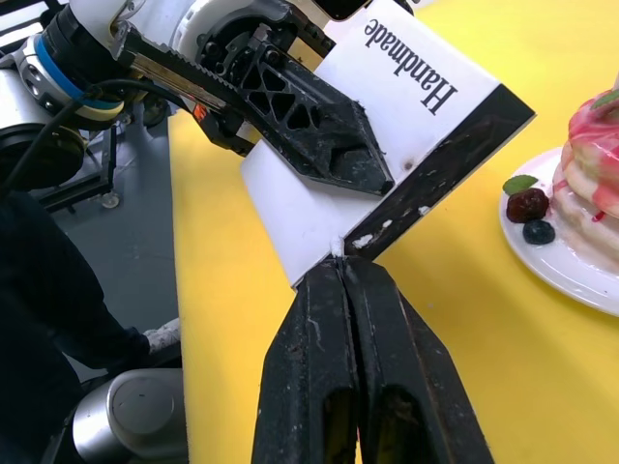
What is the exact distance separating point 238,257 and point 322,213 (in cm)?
14.5

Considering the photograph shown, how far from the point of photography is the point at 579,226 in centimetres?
17.3

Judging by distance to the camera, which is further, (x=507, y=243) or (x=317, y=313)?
(x=507, y=243)

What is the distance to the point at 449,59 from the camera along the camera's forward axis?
0.096 meters

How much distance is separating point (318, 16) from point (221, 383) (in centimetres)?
17.8

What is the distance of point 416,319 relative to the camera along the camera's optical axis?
7.4 centimetres

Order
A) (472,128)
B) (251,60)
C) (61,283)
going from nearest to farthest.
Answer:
(472,128), (251,60), (61,283)

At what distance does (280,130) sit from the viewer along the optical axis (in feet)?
0.389

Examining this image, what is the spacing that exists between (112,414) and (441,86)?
353 millimetres

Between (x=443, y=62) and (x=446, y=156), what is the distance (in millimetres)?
26

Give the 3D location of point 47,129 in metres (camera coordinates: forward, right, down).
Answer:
(0.243, -0.170, -0.067)

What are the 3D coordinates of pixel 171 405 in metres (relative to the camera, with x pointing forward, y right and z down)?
(0.340, -0.125, 0.156)

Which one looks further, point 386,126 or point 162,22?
point 162,22

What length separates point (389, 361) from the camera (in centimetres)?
6.0

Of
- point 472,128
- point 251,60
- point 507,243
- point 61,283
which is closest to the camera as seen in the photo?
point 472,128

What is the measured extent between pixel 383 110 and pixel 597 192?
11.7 cm

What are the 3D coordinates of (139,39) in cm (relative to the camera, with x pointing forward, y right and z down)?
(10.8, -4.9, -5.6)

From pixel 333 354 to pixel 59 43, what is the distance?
10.22 inches

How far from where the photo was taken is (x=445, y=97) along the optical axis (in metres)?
0.093

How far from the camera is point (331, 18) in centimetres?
16.0

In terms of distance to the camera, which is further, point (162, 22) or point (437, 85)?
point (162, 22)

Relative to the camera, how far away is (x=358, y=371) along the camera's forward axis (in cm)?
6.3

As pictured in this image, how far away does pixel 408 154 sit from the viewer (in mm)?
97
